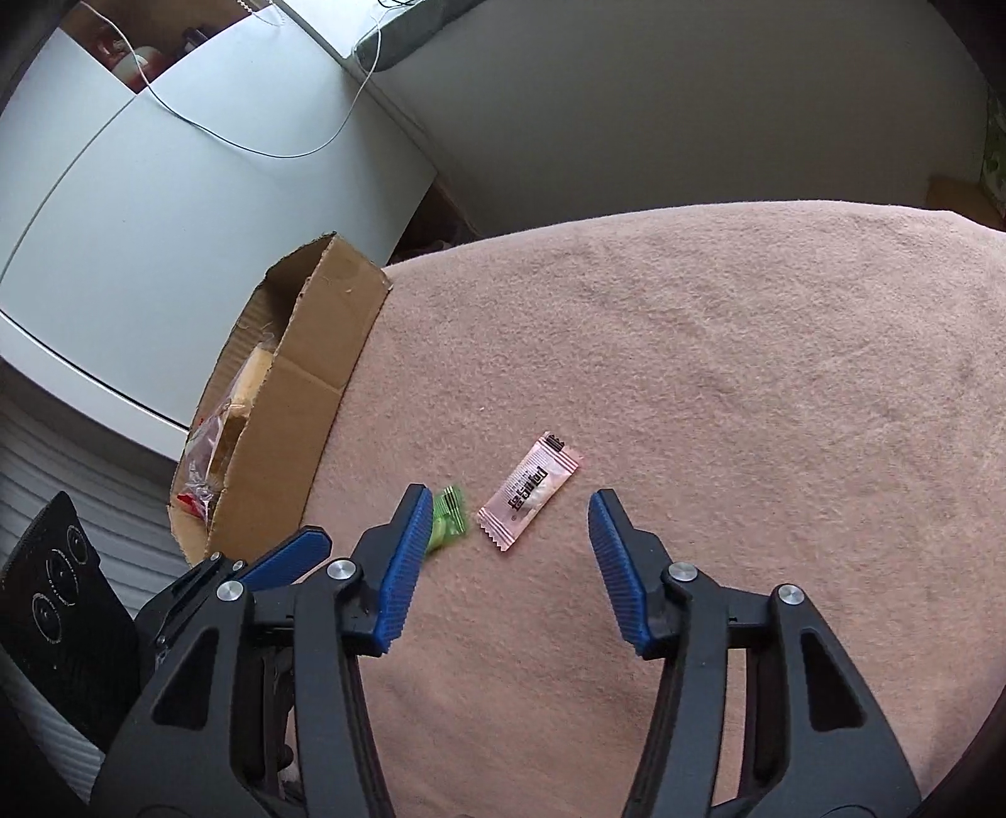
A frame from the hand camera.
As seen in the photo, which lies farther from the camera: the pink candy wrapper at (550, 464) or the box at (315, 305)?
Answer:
the box
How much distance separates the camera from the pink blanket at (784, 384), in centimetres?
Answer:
12 cm
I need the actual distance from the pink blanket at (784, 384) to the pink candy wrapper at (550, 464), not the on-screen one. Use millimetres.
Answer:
100 mm
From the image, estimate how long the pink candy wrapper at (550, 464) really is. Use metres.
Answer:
0.05 m
